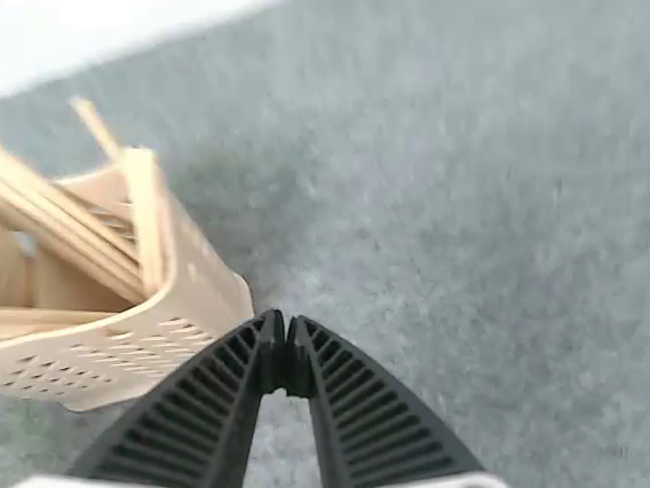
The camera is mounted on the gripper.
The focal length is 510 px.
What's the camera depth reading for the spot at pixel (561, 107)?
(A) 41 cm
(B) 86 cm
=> A
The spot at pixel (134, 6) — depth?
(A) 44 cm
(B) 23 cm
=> A
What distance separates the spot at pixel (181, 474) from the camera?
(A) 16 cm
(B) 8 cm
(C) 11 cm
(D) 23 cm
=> B
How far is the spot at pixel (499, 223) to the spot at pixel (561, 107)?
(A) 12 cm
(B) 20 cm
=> A
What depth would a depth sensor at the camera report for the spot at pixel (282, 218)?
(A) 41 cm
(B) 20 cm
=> A
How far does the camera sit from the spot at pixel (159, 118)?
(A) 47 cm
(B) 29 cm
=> A
